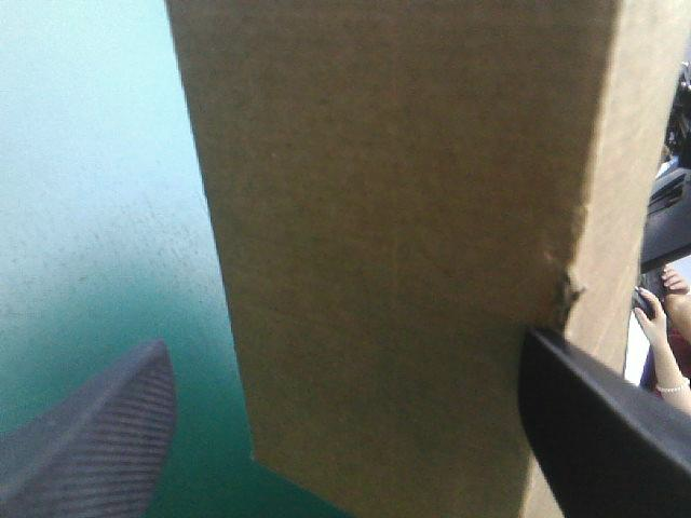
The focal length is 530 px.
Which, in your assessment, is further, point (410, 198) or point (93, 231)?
point (93, 231)

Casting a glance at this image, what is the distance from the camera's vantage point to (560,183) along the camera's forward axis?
105 mm

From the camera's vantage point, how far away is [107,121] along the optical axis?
41.2 centimetres

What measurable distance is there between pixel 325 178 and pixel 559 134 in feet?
0.186

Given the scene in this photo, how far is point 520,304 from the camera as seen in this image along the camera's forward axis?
119 mm

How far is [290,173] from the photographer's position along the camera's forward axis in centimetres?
14.0

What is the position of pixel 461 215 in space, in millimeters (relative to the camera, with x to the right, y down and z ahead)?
(27, -4, 119)

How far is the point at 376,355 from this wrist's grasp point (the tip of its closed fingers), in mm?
32

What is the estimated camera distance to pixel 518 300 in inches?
4.68

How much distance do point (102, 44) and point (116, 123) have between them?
69 mm

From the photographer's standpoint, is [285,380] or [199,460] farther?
[199,460]

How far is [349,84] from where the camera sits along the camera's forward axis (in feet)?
0.398

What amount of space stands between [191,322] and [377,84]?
0.326 meters

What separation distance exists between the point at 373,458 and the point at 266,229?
0.266ft

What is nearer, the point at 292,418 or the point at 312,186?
the point at 312,186

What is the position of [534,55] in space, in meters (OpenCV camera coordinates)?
(0.035, -0.032, 0.098)

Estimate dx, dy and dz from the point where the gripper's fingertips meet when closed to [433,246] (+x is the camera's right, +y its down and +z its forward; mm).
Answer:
(20, -28, 6)

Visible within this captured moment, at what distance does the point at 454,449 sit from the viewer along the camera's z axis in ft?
0.484

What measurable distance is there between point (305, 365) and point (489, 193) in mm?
87

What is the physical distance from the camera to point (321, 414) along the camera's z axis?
17.6 cm

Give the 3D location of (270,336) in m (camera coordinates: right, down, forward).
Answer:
(-0.023, 0.034, 0.173)

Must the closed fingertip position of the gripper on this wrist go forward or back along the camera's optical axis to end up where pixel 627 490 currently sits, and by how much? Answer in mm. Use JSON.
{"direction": "back", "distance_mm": 41}

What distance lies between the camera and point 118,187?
1.307ft

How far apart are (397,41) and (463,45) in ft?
0.047

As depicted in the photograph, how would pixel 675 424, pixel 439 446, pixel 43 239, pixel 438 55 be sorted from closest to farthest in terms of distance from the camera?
pixel 675 424
pixel 438 55
pixel 439 446
pixel 43 239

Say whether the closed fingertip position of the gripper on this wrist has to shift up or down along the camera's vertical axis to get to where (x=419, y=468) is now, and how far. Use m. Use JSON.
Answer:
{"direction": "down", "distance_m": 0.039}

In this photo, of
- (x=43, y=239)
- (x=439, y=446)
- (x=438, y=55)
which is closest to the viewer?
(x=438, y=55)
